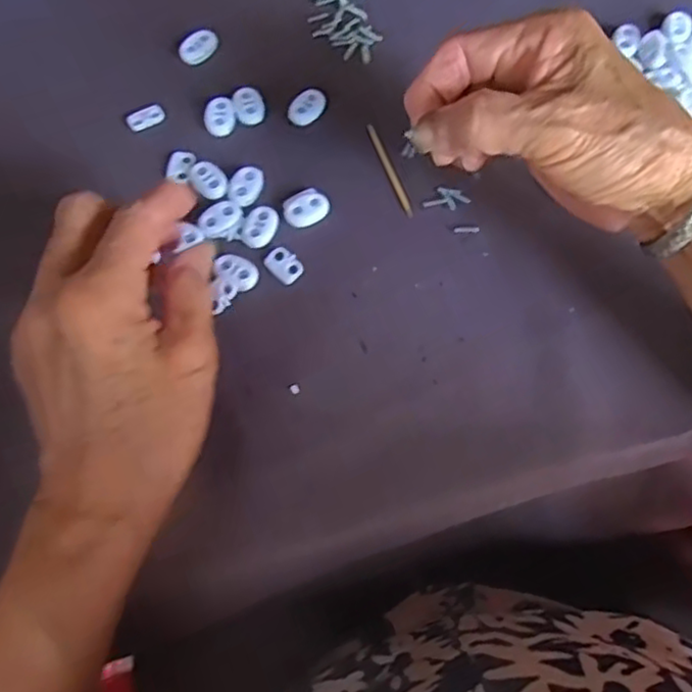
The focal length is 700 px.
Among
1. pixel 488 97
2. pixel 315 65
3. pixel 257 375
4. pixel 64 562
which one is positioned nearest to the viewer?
pixel 64 562

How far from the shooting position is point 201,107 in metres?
0.375

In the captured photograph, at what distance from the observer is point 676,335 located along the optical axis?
12.73 inches

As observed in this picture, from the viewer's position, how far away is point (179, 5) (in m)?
0.411

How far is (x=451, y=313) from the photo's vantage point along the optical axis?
0.335 meters

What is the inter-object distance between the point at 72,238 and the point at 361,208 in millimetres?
148

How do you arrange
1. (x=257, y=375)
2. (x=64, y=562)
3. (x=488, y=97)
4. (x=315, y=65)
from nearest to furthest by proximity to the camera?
(x=64, y=562) → (x=488, y=97) → (x=257, y=375) → (x=315, y=65)

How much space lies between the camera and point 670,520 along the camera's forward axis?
1.197 ft

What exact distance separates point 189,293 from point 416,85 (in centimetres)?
12.6

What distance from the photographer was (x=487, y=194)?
1.174 ft

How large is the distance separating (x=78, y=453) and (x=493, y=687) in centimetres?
17.9

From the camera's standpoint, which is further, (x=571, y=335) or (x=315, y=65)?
(x=315, y=65)

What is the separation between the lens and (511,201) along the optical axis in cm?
35.5

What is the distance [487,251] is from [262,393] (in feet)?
0.433

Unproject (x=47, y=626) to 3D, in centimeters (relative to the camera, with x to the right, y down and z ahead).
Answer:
(-9.8, 9.2, 23.0)

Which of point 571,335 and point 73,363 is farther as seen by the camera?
point 571,335

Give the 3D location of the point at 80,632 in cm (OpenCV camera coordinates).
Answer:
(-8.8, 9.4, 23.0)

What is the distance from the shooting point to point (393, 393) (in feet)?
1.046

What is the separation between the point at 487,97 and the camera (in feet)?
0.871

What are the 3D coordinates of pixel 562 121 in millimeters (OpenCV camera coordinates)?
(81, -83, 259)

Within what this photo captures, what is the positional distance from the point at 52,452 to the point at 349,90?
24.9 centimetres

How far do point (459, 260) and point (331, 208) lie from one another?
0.070 metres
